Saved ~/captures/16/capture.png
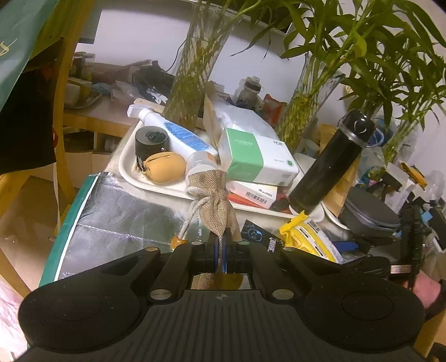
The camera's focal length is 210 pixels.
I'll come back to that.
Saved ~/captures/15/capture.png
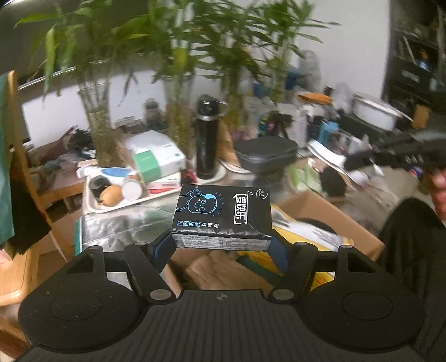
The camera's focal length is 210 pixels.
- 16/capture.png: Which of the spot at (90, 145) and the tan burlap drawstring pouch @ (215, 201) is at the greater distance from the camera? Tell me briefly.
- The spot at (90, 145) sits farther back.
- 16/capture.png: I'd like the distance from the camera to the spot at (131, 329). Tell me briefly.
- About 1.7 in.
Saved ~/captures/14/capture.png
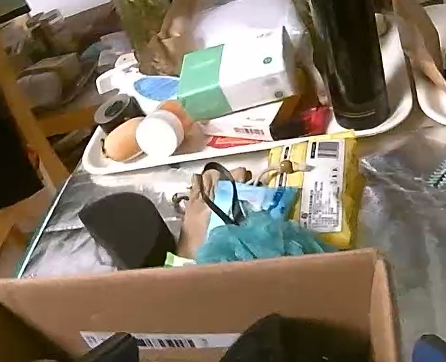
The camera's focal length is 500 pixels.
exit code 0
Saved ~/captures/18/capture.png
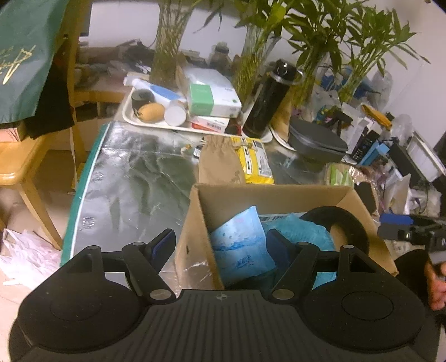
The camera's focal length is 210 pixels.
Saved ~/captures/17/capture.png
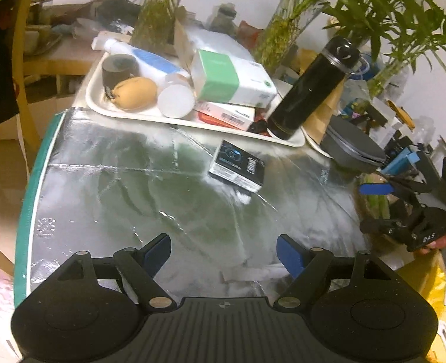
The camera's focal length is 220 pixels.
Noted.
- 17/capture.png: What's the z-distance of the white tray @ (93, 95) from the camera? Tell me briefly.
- I'd estimate 10.4 in.
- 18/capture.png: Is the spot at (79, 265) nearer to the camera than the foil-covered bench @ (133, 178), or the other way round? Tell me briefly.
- Pretty sure it's the spot at (79, 265).
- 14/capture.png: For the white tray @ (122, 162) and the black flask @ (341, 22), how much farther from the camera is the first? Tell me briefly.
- by 7.2 in
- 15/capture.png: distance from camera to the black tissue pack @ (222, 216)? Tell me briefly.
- Its depth is about 5.5 in.
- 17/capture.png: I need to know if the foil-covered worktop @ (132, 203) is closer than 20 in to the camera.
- Yes
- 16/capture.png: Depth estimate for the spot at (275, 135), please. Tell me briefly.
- Roughly 17.3 in from the viewpoint.
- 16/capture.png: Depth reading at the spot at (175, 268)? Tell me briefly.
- Roughly 3.0 in.
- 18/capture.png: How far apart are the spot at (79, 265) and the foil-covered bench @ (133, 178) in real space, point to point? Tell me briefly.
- I'd say 12.7 in.
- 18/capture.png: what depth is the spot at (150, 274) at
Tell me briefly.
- Approximately 2.8 in.
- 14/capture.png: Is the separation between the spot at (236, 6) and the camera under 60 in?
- Yes
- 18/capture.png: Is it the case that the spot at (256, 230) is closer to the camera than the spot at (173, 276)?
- Yes
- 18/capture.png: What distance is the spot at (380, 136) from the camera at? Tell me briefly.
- It's 23.5 in away.
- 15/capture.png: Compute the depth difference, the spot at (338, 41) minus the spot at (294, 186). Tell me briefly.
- Just about 16.4 in.
